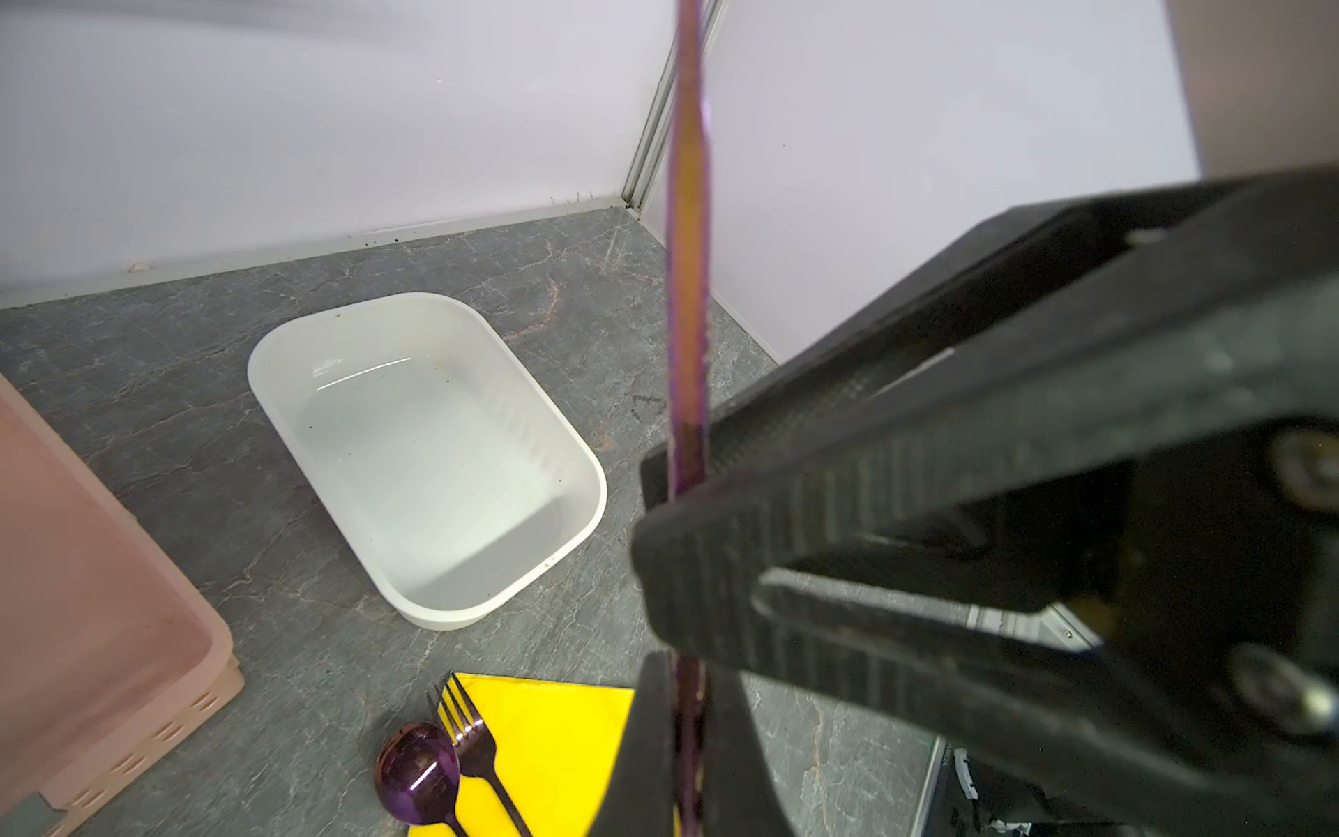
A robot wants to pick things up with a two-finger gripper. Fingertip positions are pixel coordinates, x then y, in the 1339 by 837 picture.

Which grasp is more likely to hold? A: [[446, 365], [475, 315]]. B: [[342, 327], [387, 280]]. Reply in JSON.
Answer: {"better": "A", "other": "finger_hits_object"}

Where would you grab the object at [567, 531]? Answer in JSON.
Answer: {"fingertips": [[280, 499], [339, 474]]}

